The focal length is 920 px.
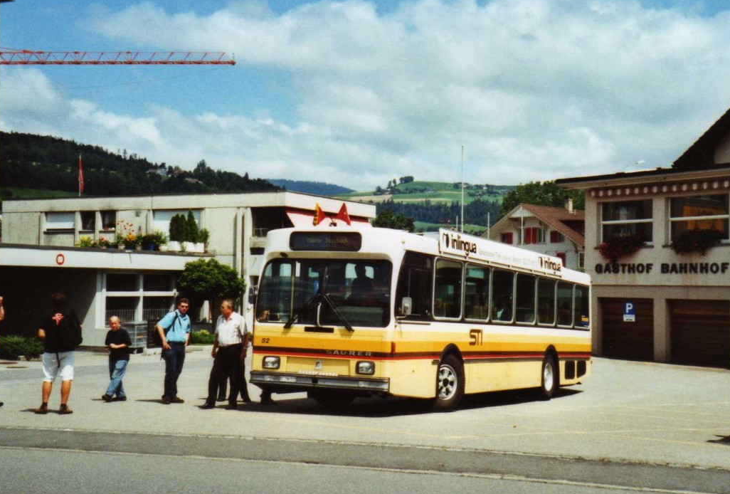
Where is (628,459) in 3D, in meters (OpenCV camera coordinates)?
(3.04, 2.45, 10.60)

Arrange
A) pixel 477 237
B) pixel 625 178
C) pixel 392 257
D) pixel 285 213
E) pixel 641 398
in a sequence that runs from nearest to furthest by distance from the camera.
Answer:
pixel 392 257, pixel 477 237, pixel 641 398, pixel 625 178, pixel 285 213

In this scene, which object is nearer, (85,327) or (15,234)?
(85,327)

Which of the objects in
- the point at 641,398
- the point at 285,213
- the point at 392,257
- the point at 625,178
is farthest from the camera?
the point at 285,213

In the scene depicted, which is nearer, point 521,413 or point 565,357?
point 521,413

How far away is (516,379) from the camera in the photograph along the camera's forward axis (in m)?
18.1

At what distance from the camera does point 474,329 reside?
16215 mm

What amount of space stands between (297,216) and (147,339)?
2436cm

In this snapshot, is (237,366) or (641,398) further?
(641,398)

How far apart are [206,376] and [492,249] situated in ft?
32.1

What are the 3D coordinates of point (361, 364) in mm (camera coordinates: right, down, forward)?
(-47, 1776, 13931)

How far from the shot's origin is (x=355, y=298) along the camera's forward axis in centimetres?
1428

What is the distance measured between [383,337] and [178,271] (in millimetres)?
31405

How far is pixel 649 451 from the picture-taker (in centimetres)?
1142

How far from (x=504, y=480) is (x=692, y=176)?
2651cm

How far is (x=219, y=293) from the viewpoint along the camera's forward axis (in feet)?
149

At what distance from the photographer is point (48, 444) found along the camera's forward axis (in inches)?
433

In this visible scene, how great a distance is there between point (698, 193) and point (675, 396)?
555 inches

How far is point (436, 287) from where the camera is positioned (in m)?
15.1

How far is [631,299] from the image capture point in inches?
1400

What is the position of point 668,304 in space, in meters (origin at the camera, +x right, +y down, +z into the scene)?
(11.40, 2.15, 34.39)

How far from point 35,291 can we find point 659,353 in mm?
24094

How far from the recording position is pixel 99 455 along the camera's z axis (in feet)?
33.1
